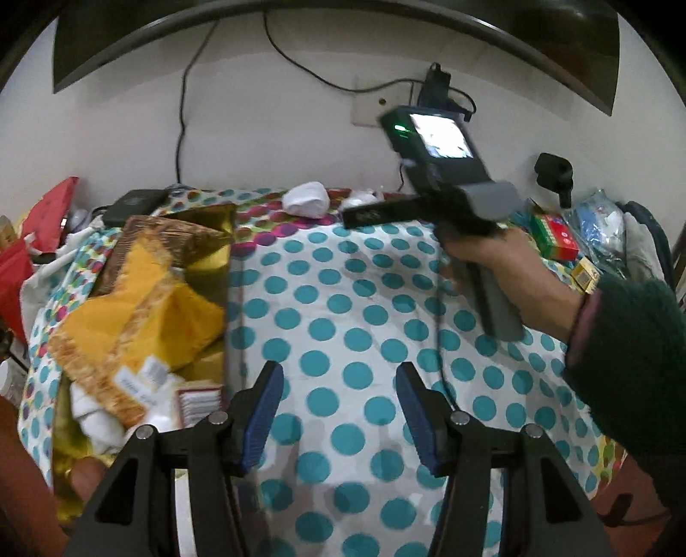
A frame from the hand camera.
* **the point at (482, 357) depth value:** 21.9 cm
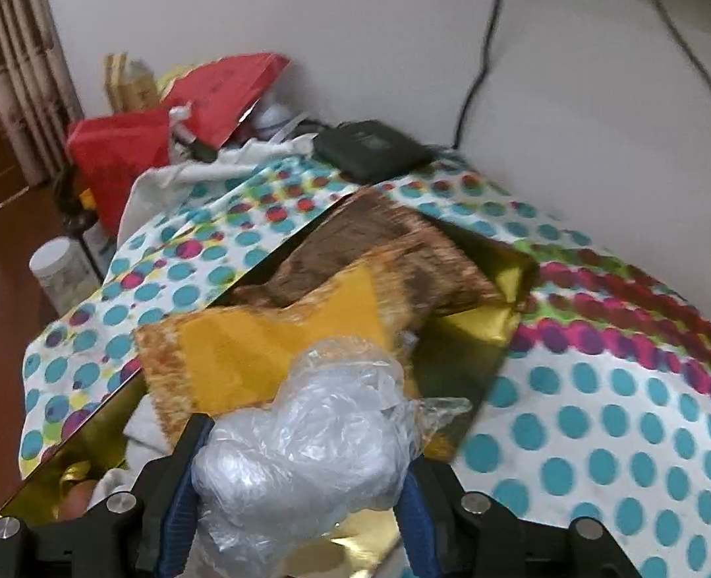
* **the point at (296, 91) depth value:** 57.7 cm
